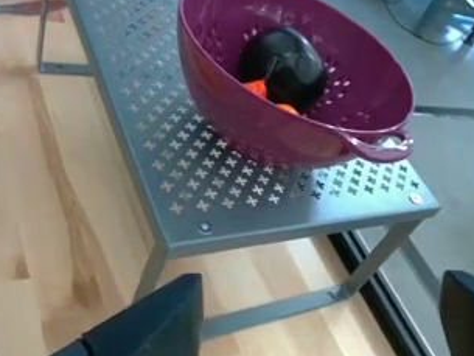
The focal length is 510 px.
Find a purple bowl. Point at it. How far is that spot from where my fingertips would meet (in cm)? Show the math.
Where the fingertips would meet: at (337, 301), depth ≈ 10.9 cm
Purple bowl: at (235, 103), depth ≈ 25.5 cm
Forward = object depth - fingertip depth = 25.5 - 10.9 = 14.6 cm
Right of the fingertips ≈ -3.7 cm
Down from the fingertips ≈ -7.4 cm
Distance = √(forward² + right² + down²) = √(14.6² + (-3.7)² + (-7.4)²) = 16.8 cm
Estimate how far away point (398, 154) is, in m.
0.259
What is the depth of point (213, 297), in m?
0.411
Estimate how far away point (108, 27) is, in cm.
35.3
